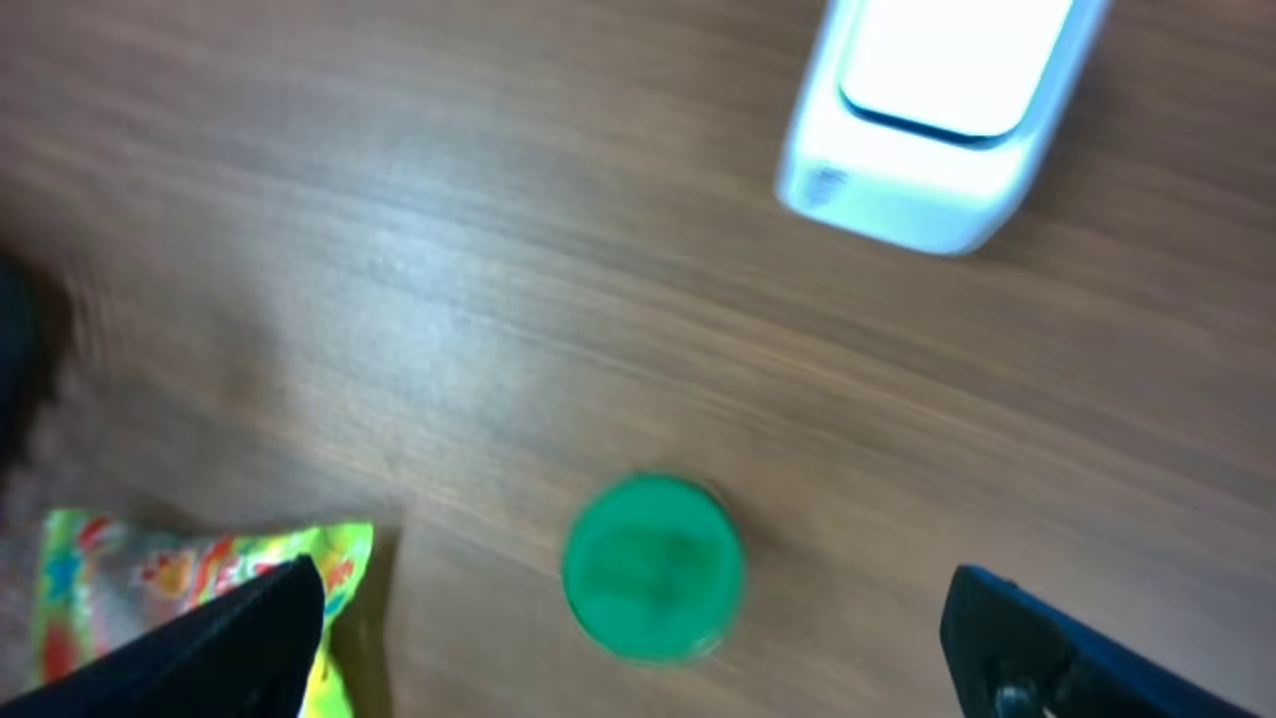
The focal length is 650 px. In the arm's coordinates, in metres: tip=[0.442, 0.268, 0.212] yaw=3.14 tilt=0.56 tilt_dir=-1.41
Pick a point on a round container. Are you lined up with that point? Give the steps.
Round container: pixel (652, 557)
Spot straight below the gripper: (673, 501)
Offset right in the image ≈ -0.008 m
Offset up in the image ≈ -0.019 m
Image right, in the arm's axes = (cos(yaw), sin(yaw)) = (cos(3.14), sin(3.14)) = (-1.000, 0.002)
Image up, in the arm's axes = (-sin(yaw), cos(yaw)) = (-0.002, -1.000)
Move = offset right * image right + offset up * image up = -0.008 * (-1.000, 0.002) + (-0.019) * (-0.002, -1.000) = (0.008, 0.019) m
New position = tip + move = (0.442, 0.268) + (0.008, 0.019) = (0.450, 0.287) m
Distance to move = sqrt(0.008^2 + 0.019^2) = 0.021 m
Lined up (within 0.02 m)? 0.021 >= 0.02, so no
